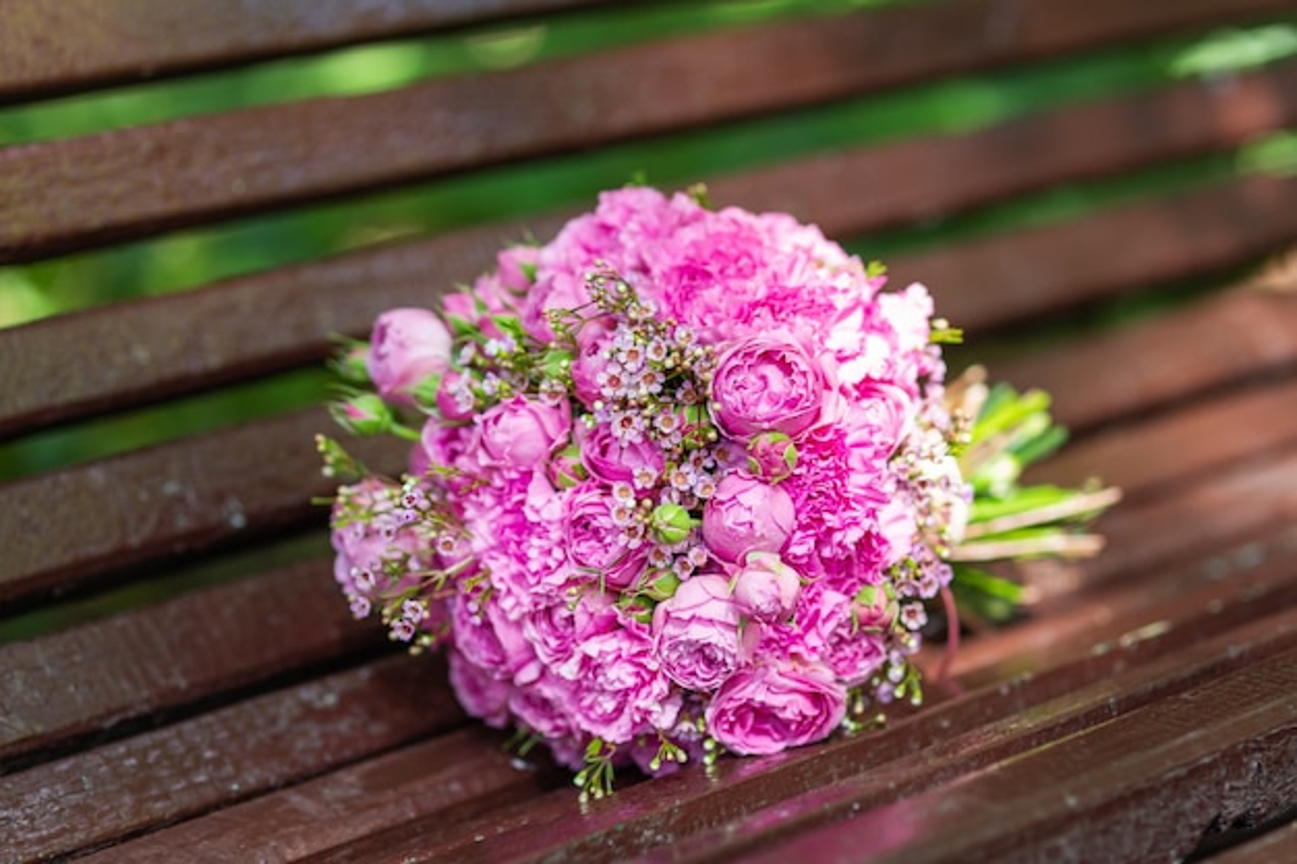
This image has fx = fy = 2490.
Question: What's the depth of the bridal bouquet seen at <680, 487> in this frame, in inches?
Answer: About 34.2 in.

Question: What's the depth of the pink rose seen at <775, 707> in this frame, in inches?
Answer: About 34.6 in.

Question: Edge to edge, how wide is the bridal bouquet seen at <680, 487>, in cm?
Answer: About 27.6 cm.

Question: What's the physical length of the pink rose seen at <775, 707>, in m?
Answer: About 0.050 m.

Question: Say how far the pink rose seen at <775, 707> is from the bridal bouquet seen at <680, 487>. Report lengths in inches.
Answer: About 3.4 in.

